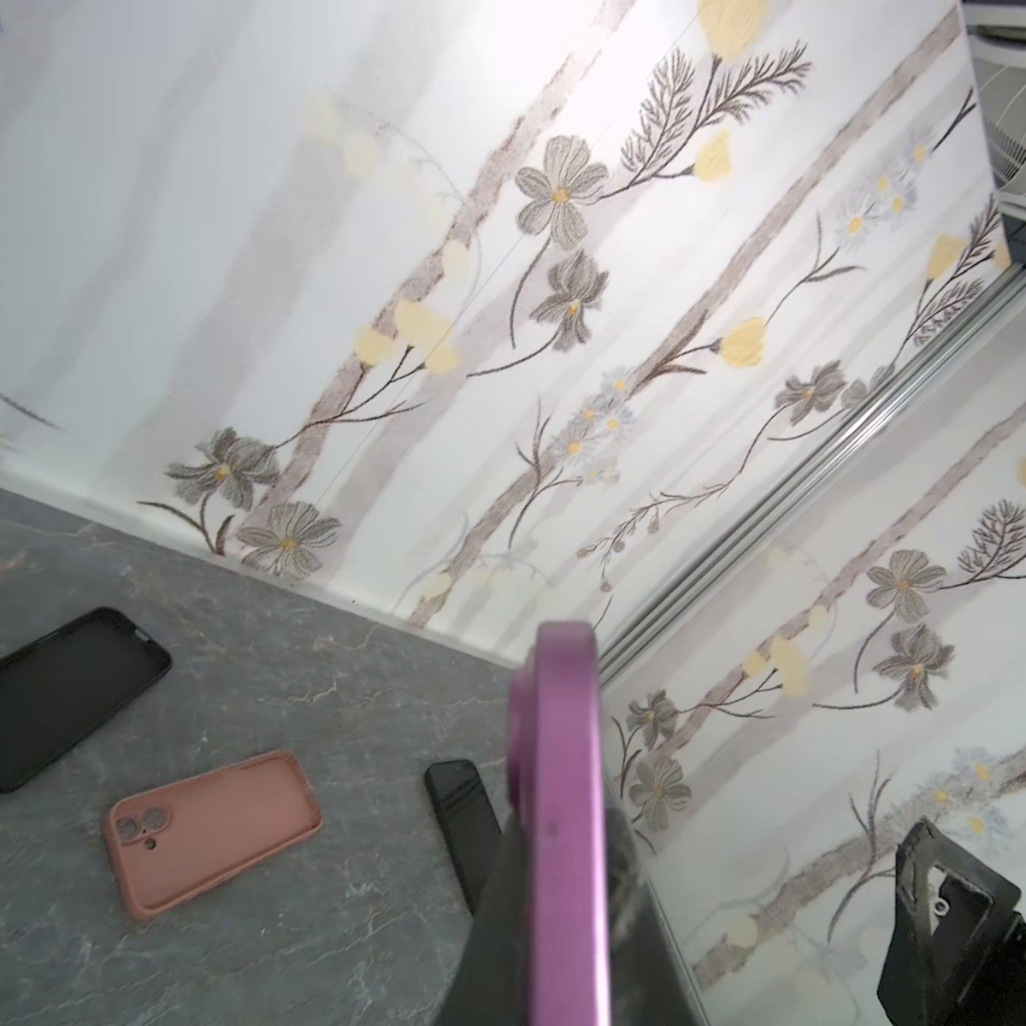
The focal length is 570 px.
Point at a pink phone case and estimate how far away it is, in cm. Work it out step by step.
Location: (188, 831)
Opposite edges: (185, 780), (233, 877)
Size in the image = √((233 - 185)² + (877 - 780)²) = 108 px
Real size ≈ 7.6 cm
Depth = focal length · real size / size in the image = 570 · 7.6 / 108 = 40.1 cm
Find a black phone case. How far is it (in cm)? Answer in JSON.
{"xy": [40, 717], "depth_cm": 39.3}
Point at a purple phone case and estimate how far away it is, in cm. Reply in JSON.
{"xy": [576, 867], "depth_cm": 6.0}
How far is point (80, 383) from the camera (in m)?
0.51
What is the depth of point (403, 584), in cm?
78.7
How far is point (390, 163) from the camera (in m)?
0.51
